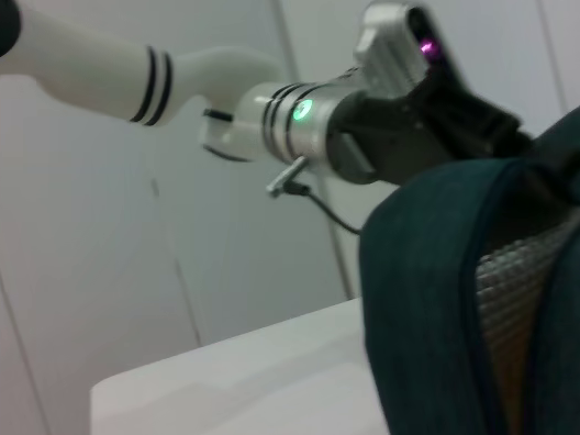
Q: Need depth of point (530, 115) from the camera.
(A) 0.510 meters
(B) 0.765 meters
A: B
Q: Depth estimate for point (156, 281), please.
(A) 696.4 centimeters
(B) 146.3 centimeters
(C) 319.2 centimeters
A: B
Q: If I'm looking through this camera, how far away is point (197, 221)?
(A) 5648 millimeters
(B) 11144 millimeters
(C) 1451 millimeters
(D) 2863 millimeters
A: C
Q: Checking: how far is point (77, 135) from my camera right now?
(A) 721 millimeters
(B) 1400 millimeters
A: B
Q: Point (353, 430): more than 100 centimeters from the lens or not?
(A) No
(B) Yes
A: A
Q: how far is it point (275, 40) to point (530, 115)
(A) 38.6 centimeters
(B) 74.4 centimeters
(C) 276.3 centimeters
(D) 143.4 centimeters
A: B
